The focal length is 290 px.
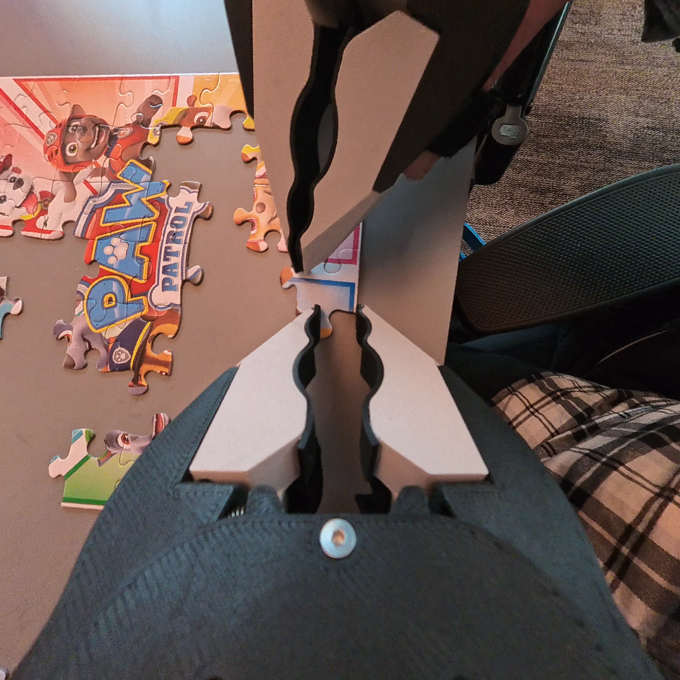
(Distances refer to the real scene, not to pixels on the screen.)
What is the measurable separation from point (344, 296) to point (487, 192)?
97.5 centimetres

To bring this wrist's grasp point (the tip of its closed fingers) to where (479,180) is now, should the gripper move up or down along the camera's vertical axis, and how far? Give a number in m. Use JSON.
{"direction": "up", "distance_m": 0.109}

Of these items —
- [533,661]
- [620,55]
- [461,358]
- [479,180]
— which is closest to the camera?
[533,661]

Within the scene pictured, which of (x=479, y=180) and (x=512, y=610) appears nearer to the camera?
(x=512, y=610)

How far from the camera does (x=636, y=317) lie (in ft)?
1.016

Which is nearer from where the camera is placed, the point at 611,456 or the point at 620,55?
the point at 611,456

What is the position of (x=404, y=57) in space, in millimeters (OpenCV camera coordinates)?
(18, -77, 78)

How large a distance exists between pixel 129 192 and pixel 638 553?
1.131ft

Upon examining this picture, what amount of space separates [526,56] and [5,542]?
1.375 ft

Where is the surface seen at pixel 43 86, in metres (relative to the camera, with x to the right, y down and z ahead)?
(-0.203, -0.174, 0.195)

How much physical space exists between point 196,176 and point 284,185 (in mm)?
93

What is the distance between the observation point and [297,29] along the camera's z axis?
0.088 m

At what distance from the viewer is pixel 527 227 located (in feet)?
0.781

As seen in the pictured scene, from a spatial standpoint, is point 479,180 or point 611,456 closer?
point 611,456

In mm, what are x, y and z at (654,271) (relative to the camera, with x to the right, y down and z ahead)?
(248, -54, 225)

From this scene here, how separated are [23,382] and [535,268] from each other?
359 millimetres

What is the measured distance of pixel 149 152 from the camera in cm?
18.2

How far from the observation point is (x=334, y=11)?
0.089 meters

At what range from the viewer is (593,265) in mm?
228

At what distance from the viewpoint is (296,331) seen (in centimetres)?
11.2

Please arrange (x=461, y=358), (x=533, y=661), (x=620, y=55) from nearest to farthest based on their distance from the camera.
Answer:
(x=533, y=661) < (x=461, y=358) < (x=620, y=55)

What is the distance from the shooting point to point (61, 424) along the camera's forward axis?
16.0cm

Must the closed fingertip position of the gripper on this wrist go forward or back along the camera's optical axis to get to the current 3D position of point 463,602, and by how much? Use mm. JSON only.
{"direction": "back", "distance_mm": 110}

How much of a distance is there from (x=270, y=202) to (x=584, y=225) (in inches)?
9.84

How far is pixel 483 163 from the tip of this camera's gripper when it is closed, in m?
0.164

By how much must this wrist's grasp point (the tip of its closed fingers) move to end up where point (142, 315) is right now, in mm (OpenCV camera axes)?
(-114, 1, 13)

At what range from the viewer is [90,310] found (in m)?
0.168
